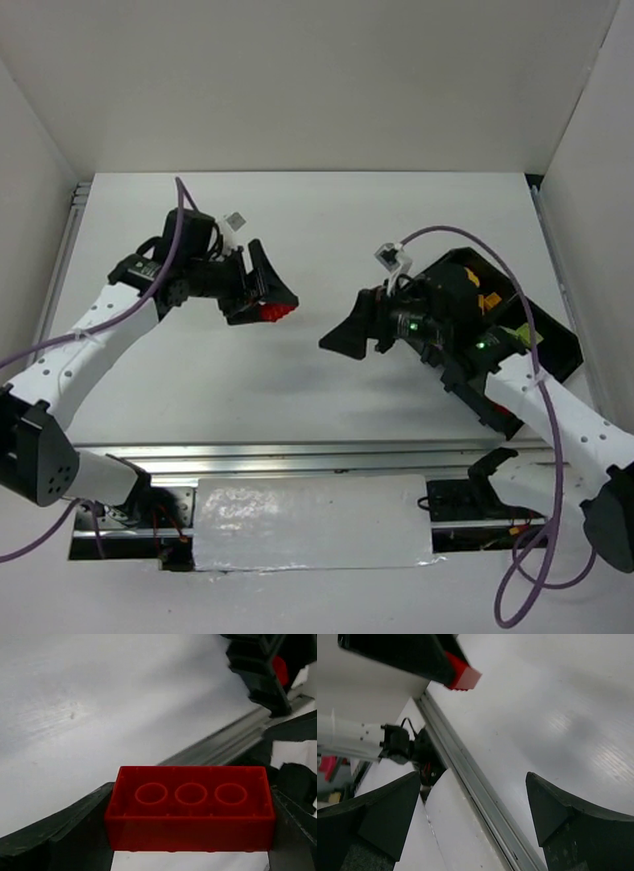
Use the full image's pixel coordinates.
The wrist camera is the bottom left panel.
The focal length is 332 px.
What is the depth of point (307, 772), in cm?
53.4
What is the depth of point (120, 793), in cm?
13.1
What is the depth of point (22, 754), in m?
0.303
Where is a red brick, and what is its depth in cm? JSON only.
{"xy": [189, 807], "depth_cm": 12.2}
